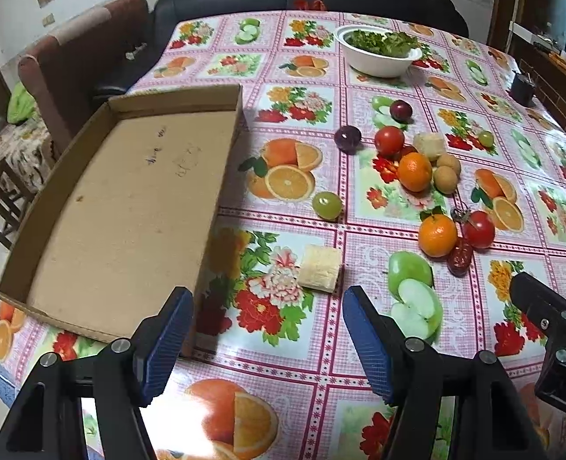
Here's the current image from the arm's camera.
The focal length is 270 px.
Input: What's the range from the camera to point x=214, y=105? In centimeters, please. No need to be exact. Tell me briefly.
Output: Depth: 31 centimeters.
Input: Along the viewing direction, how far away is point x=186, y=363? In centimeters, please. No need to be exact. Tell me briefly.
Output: 16 centimeters from the camera.
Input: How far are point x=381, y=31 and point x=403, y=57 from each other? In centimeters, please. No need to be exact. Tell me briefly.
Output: About 8 centimeters.
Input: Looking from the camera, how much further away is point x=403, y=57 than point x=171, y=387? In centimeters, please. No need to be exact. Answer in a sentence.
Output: The gap is 20 centimeters.
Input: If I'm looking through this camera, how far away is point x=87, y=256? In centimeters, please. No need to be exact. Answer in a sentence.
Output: It's 20 centimeters away.
